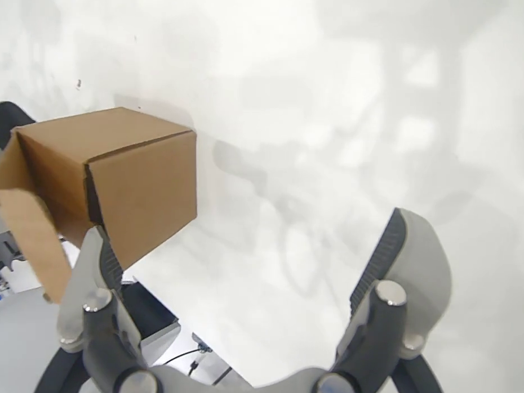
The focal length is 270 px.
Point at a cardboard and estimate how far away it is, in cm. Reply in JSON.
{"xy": [118, 168], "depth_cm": 14.0}
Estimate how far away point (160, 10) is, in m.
0.157
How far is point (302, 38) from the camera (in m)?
0.126
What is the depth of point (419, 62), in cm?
10.8
